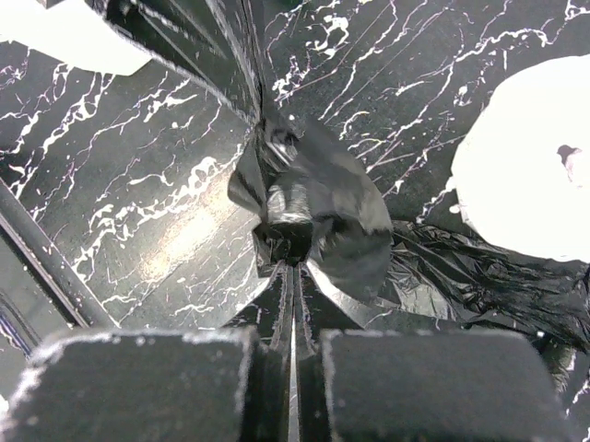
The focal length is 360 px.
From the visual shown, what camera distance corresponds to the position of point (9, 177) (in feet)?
1.367

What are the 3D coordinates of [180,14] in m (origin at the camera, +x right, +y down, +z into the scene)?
(-0.047, -0.084, 0.143)

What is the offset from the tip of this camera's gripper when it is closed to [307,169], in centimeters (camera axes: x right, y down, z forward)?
(0.5, -4.3, 0.3)

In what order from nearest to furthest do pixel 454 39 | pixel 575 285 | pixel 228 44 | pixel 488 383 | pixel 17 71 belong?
pixel 488 383 → pixel 228 44 → pixel 575 285 → pixel 454 39 → pixel 17 71

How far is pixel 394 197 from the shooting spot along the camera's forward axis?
1.122 feet

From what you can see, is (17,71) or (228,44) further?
(17,71)

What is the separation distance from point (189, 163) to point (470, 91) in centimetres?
28.4

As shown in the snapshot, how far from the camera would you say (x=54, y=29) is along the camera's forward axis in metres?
0.314

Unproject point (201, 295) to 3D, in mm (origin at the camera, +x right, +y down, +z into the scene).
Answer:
(-101, 73, 374)

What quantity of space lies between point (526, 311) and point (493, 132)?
0.167 meters

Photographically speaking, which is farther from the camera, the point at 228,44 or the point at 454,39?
the point at 454,39

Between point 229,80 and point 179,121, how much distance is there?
0.241 meters

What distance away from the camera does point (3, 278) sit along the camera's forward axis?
16.29 inches

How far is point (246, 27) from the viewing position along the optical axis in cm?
14.6

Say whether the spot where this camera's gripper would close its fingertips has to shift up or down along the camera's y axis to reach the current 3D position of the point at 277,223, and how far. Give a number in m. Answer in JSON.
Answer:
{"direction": "up", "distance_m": 0.020}

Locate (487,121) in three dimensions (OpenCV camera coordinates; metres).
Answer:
(0.137, -0.075, 0.260)

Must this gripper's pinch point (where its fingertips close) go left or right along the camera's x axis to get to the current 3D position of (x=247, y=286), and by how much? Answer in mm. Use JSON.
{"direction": "left", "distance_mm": 50}

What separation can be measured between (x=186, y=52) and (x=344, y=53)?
234 mm

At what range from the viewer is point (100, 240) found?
1.296ft

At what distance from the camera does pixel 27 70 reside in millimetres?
414

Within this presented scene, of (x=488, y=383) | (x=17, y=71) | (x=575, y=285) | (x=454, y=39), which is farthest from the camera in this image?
(x=17, y=71)

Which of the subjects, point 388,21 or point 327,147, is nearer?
point 327,147

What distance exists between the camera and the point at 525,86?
0.237m

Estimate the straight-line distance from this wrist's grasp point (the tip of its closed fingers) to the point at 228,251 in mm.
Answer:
232

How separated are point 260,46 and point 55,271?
0.381m

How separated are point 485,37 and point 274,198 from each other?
1.010 feet

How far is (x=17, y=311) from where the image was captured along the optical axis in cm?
41.1
